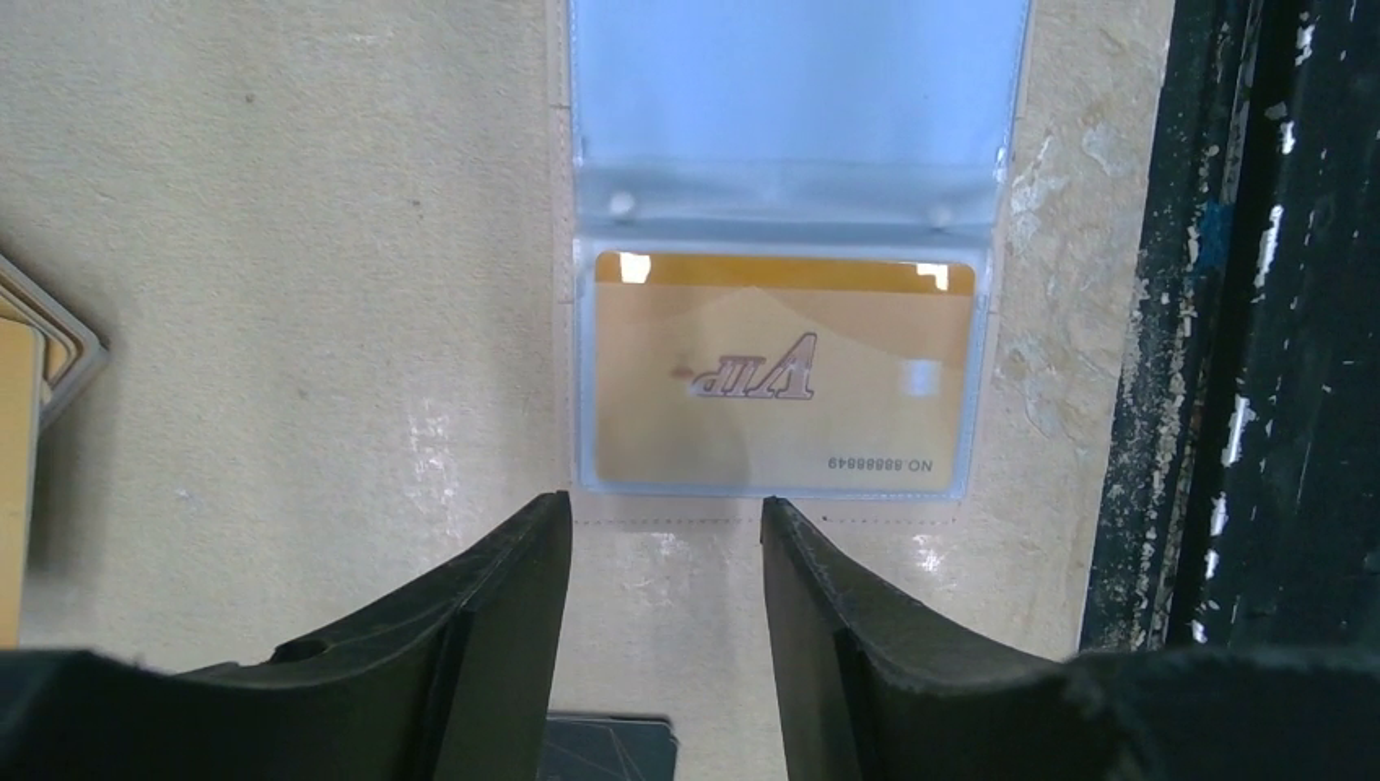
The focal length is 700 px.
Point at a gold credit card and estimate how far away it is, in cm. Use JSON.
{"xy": [783, 362], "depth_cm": 16.7}
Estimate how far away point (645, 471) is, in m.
0.168
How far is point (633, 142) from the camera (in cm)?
15.4
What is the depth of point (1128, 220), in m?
0.163
